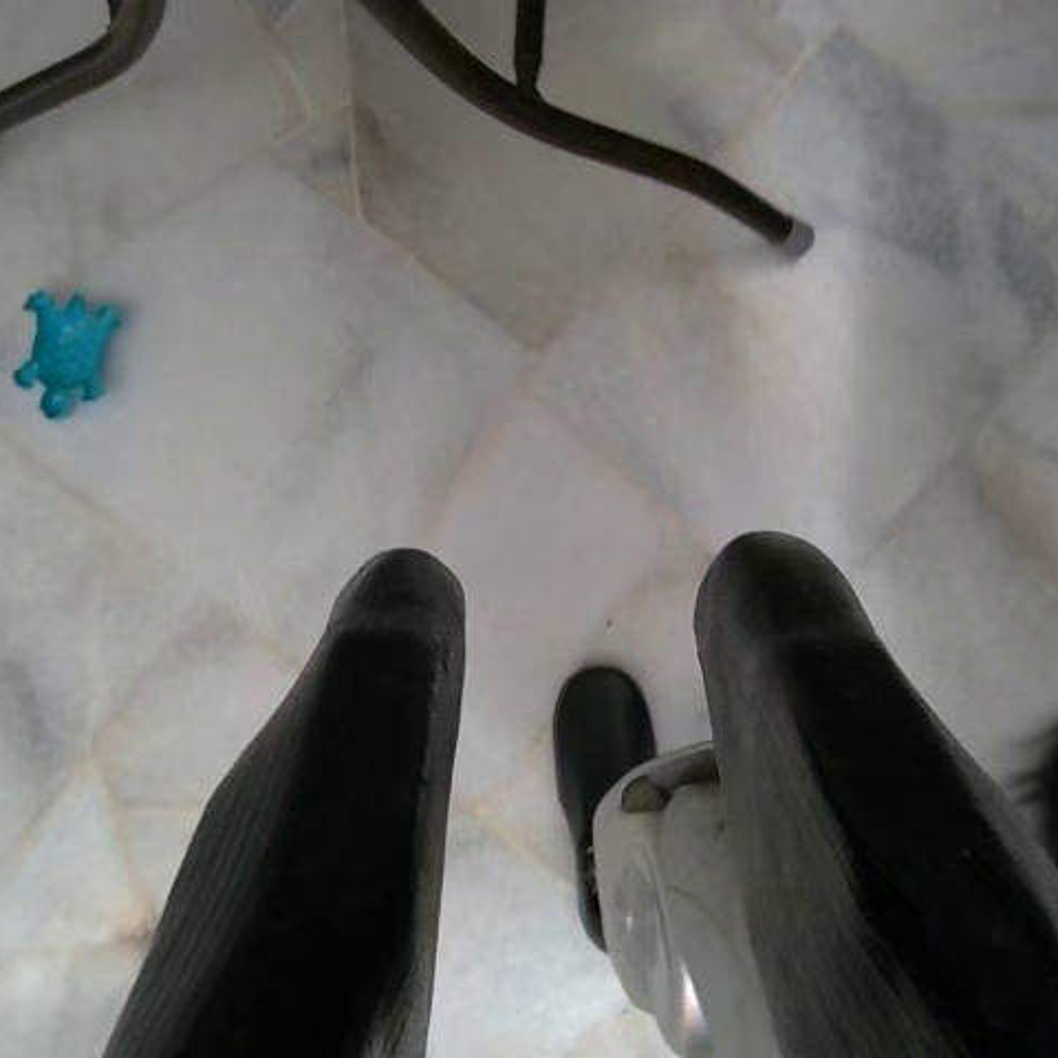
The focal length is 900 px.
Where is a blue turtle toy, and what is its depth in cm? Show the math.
Location: (71, 353)
Edges: (45, 416), (80, 291)
Size in pixels = √((80 - 45)² + (416 - 291)²) = 130 px
Physical size ≈ 9.1 cm
Depth = focal length × physical size / size in pixels = 900 × 9.1 / 130 = 63.0 cm
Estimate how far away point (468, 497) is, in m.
0.630
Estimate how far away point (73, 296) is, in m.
0.626
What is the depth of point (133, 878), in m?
0.623
